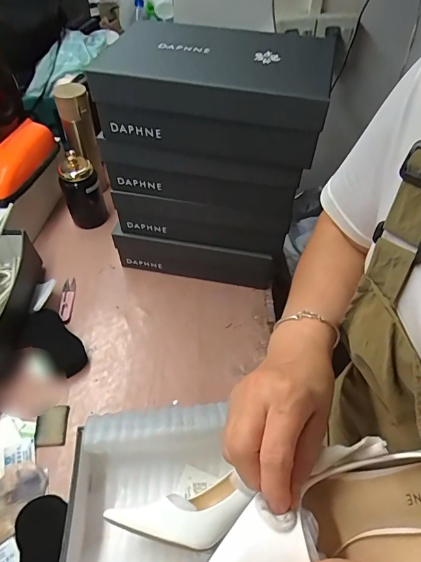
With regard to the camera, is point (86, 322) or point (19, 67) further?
point (19, 67)

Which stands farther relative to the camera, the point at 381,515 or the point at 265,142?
the point at 265,142

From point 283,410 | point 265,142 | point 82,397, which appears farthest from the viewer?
point 82,397

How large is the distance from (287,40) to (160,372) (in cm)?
52.1

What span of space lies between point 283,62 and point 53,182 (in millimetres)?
546

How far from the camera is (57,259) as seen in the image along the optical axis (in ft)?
2.563

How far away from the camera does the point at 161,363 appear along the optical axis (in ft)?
2.138

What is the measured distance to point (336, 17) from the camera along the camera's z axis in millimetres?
791

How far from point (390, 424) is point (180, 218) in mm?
444

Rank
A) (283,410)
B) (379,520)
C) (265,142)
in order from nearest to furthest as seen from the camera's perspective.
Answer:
(283,410) < (379,520) < (265,142)

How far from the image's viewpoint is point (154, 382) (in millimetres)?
629

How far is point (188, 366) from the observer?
0.648 meters

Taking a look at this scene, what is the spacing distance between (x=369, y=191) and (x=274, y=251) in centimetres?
34.1

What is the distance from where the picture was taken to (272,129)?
47.4 centimetres

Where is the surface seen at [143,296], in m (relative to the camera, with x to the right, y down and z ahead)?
(-0.128, 0.031, 0.741)

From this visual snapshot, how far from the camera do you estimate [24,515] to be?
49.0 centimetres

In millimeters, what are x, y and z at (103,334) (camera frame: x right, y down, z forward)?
(-191, 95, 688)

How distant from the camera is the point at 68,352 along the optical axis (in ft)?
2.106

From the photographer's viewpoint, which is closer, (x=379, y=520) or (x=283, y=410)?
(x=283, y=410)

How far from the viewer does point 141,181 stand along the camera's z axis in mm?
599

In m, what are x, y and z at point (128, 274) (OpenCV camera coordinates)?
(-0.164, -0.014, 0.774)

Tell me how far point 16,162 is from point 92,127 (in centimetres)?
18.2

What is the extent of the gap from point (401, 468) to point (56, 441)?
479mm
